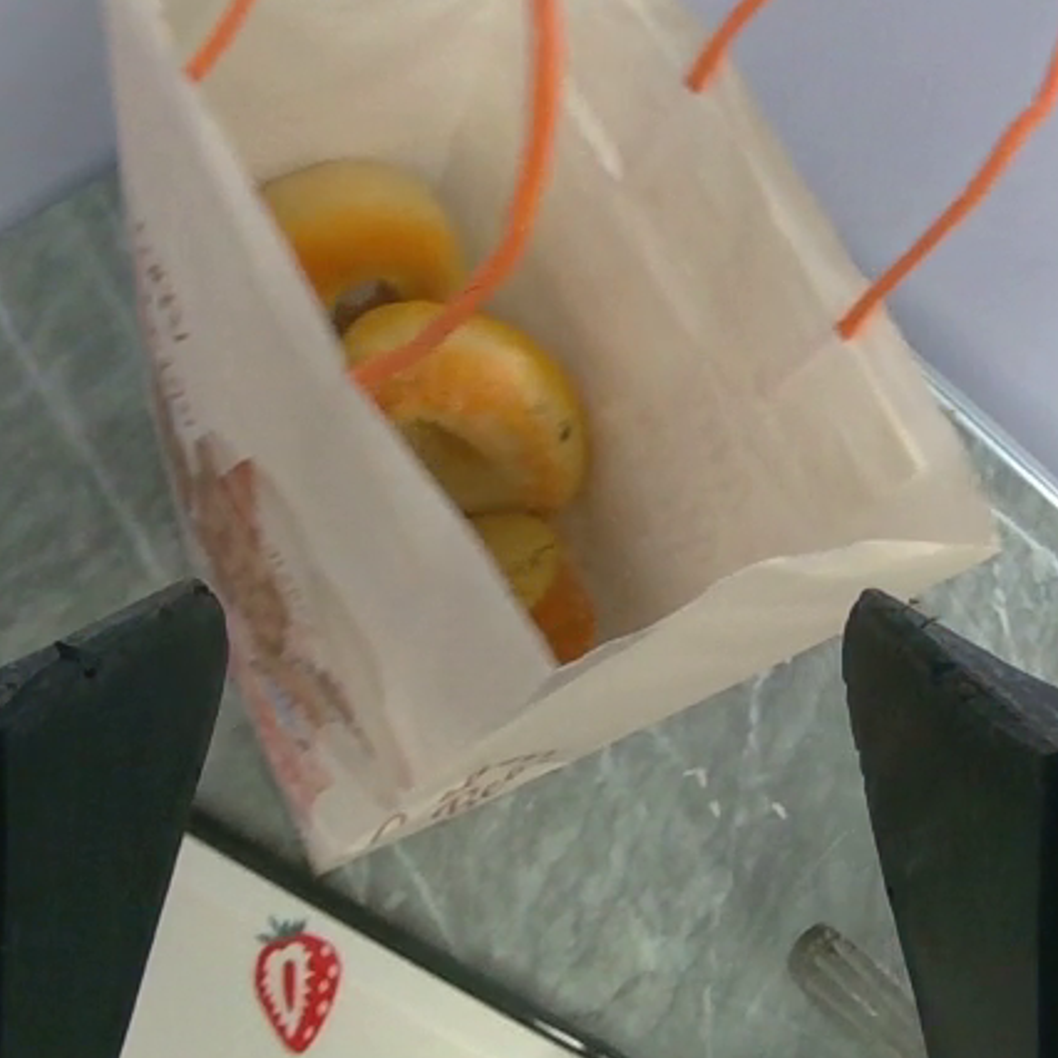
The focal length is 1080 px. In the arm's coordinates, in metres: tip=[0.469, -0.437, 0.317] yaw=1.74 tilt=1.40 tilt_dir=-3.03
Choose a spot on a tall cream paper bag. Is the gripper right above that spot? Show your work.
Tall cream paper bag: pixel (781, 492)
Going straight down, the gripper lands at: (293, 883)
Offset right in the picture ≈ 0.098 m
Offset up in the picture ≈ 0.082 m
Picture right, in the arm's axes = (cos(yaw), sin(yaw)) = (cos(1.74), sin(1.74)) = (-0.168, 0.986)
Picture up, in the arm's axes = (-sin(yaw), cos(yaw)) = (-0.986, -0.168)
Move = offset right × picture right + offset up × picture up = 0.098 × (-0.168, 0.986) + 0.082 × (-0.986, -0.168) = (-0.097, 0.083) m
Goal = tip + move = (0.469, -0.437) + (-0.097, 0.083) = (0.372, -0.354) m
Length of the move = √((-0.097)² + 0.083²) = 0.128 m
Lined up (within 0.02 m)? 0.128 ≥ 0.02, so no
